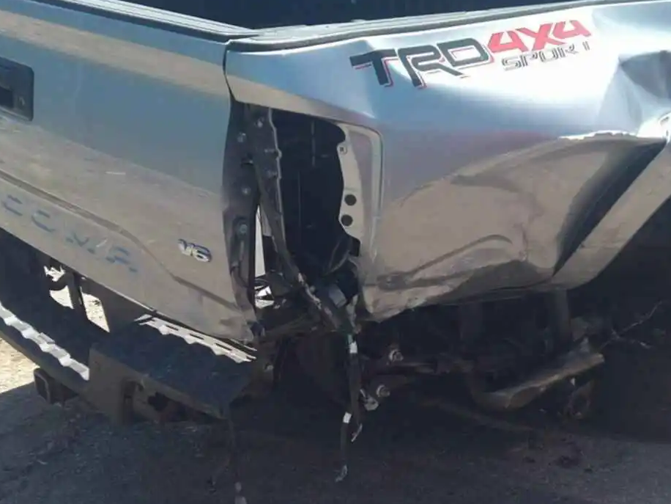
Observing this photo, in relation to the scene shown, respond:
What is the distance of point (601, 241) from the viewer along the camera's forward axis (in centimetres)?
280

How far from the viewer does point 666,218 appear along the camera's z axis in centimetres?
348

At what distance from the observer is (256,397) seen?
2.69 meters

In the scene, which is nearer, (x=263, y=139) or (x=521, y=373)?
(x=263, y=139)

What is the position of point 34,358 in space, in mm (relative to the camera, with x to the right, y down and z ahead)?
(-847, 302, 3145)

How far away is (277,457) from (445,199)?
160 cm

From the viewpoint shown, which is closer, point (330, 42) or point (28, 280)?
point (330, 42)

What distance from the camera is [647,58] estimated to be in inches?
113

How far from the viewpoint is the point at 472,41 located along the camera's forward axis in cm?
256

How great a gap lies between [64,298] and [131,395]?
1896mm

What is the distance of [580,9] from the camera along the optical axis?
283 centimetres

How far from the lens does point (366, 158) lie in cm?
235

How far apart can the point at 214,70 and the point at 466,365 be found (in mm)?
1117

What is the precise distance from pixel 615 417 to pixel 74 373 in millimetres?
1903

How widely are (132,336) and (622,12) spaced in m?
1.51

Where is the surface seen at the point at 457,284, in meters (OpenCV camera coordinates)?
(0.29, 0.08, 2.62)

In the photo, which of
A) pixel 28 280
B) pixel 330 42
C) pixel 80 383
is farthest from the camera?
pixel 28 280

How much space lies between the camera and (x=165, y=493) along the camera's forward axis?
11.7ft

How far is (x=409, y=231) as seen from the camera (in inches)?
96.1

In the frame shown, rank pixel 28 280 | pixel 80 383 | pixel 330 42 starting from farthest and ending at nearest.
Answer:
pixel 28 280 → pixel 80 383 → pixel 330 42

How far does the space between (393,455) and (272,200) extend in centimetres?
162

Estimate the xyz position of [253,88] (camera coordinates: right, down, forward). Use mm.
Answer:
(-164, -330, 2305)
